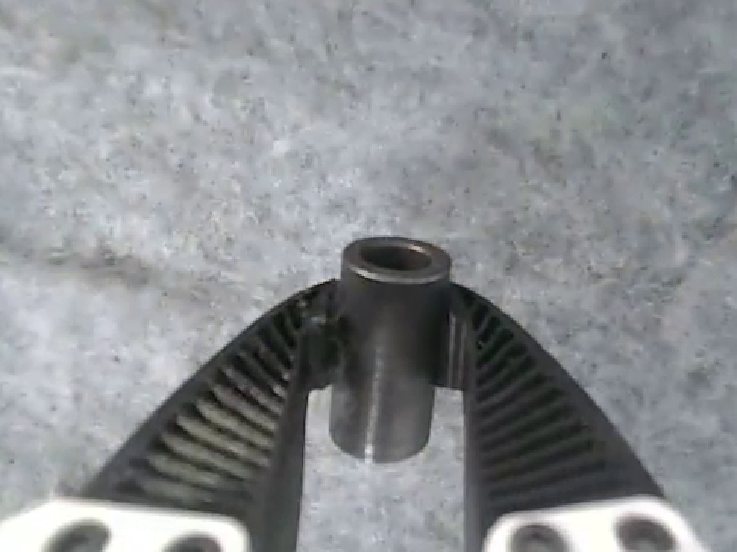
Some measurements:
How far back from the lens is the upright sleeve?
Around 0.114 meters.
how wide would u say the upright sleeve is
About 0.020 meters across.
